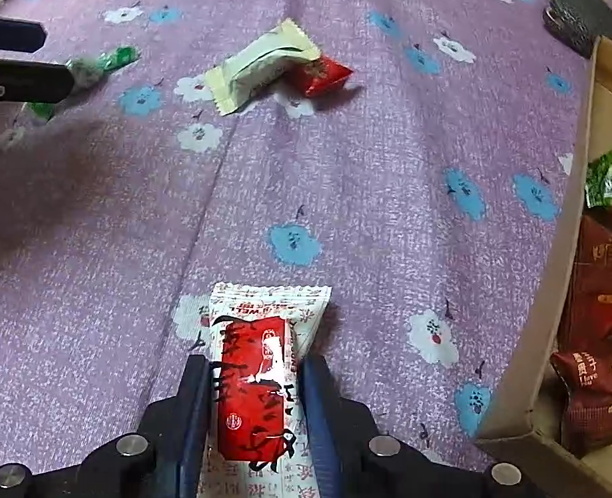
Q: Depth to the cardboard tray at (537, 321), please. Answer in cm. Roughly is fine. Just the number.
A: 13
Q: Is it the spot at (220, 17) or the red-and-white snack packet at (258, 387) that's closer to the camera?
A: red-and-white snack packet at (258, 387)
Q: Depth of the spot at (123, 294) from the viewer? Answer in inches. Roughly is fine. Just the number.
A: 5
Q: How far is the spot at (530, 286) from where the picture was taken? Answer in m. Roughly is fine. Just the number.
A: 0.15
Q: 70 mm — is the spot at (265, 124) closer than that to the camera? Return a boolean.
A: false
